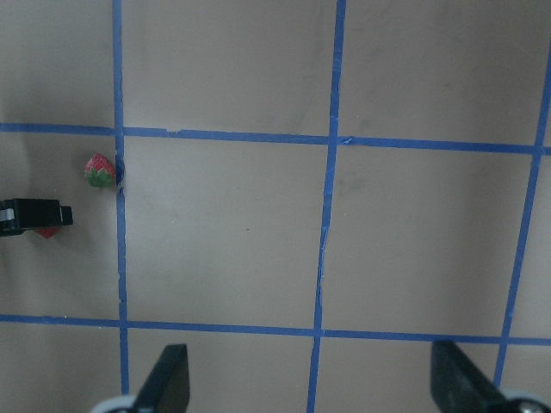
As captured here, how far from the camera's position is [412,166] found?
46.5 centimetres

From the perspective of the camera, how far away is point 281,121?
0.455m

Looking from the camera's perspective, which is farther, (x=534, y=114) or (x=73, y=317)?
(x=73, y=317)

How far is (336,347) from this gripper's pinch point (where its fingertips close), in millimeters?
375

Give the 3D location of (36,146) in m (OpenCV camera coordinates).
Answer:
(-0.277, -0.070, 0.460)

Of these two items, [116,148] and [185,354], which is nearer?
[185,354]

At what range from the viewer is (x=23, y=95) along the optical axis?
1.470ft

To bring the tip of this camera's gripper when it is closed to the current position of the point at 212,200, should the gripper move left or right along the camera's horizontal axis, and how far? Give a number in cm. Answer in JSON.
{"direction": "left", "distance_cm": 8.8}

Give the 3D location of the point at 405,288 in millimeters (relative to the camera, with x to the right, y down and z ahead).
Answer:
(160, 100, 495)

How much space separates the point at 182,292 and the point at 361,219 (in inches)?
9.31

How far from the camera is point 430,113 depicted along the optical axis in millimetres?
453

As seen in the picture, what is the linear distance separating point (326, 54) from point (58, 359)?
1.644 ft

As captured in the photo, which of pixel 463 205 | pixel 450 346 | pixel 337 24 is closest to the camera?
pixel 450 346

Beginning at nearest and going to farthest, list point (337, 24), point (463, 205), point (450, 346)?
point (450, 346)
point (337, 24)
point (463, 205)

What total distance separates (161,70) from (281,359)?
379mm

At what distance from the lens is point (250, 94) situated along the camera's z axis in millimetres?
449

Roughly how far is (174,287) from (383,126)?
12.46 inches

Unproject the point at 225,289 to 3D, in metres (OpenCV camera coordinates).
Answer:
(-0.064, 0.101, 0.495)

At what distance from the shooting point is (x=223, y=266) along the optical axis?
0.489m

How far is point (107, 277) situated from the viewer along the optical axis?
0.491m

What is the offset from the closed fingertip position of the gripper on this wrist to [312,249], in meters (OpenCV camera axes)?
(0.032, -0.007, 0.324)

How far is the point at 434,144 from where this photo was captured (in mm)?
460

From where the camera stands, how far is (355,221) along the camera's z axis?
47.8cm

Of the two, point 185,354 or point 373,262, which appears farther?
point 373,262

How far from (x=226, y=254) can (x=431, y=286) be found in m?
0.256

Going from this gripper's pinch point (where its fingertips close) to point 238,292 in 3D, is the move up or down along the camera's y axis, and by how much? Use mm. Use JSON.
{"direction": "down", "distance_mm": 48}

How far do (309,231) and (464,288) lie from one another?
20.7cm
